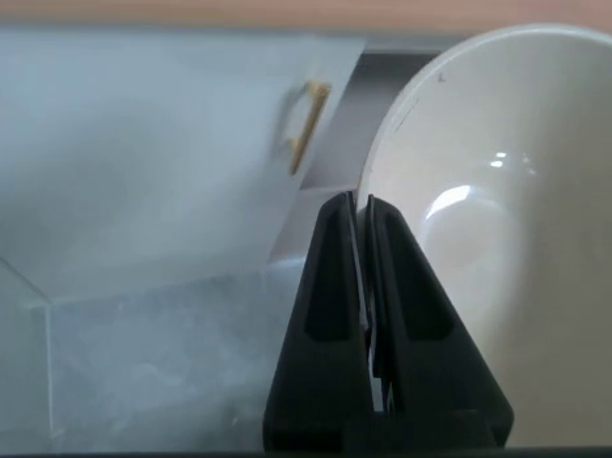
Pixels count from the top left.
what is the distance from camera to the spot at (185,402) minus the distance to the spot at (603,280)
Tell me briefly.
The spot at (185,402) is farther by 69.2 cm.
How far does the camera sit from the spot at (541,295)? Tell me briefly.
About 17.0 cm.
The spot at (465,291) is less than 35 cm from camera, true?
yep
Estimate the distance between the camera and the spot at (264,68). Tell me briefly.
Close to 32.0 cm.
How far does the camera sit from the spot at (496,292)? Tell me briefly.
Roughly 17.1 cm from the viewpoint.
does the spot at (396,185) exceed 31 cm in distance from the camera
nope
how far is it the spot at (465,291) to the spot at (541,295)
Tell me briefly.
Somewhere around 3.3 cm.
